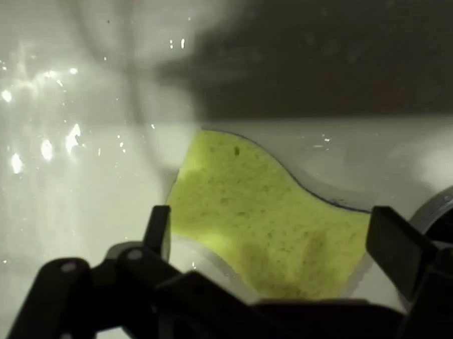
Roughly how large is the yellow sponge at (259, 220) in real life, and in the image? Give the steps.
Physical size ≈ 12.1 cm
Edges: (179, 170), (348, 276)
Size in the image = √((348 - 179)² + (276 - 170)²) = 199 px
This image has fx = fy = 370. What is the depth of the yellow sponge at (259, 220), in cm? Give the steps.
Distance from the camera = focal length · physical size / size in the image = 370 · 12.1 / 199 = 22.5 cm
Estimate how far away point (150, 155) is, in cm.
24.5
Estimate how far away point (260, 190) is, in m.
0.227
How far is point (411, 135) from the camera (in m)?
0.199
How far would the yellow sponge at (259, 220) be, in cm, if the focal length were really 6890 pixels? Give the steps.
Distance from the camera = focal length · physical size / size in the image = 6890 · 12.1 / 199 = 418.9 cm
